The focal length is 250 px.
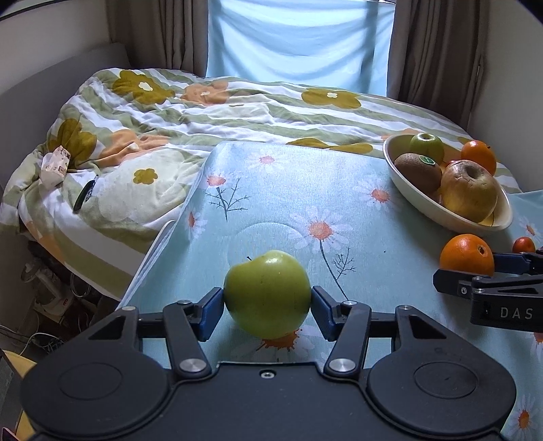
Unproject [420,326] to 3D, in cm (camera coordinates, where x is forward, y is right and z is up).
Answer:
(8.1, 6.0, -3.6)

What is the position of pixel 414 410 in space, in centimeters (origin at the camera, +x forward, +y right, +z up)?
(3.9, 3.3, -3.9)

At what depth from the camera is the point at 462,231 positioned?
20.5cm

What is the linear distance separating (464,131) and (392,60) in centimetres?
56.8

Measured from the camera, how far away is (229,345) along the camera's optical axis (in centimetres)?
15.9

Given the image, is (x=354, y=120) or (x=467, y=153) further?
(x=354, y=120)

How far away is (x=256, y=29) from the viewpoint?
3.715ft

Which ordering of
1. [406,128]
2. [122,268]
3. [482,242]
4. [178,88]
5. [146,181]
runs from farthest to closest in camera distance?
[178,88], [406,128], [146,181], [122,268], [482,242]

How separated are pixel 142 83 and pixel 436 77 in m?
1.57

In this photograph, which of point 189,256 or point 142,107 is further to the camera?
point 142,107

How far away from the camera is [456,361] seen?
0.05 metres

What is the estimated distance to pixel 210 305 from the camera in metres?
0.12

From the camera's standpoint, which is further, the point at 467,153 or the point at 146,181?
the point at 146,181

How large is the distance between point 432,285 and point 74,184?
0.87 metres

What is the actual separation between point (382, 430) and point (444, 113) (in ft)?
5.56

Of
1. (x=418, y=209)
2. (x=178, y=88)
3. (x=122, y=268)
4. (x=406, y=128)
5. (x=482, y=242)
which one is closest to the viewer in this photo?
(x=482, y=242)

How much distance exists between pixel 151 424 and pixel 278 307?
0.312 feet

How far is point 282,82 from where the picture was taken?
1.09 m

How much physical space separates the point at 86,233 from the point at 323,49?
1.50 meters

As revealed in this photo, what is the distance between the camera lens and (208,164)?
287 millimetres

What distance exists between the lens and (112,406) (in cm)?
3.9

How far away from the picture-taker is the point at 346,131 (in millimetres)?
772

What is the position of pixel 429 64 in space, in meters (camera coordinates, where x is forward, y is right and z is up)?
(0.955, 0.914, 0.960)
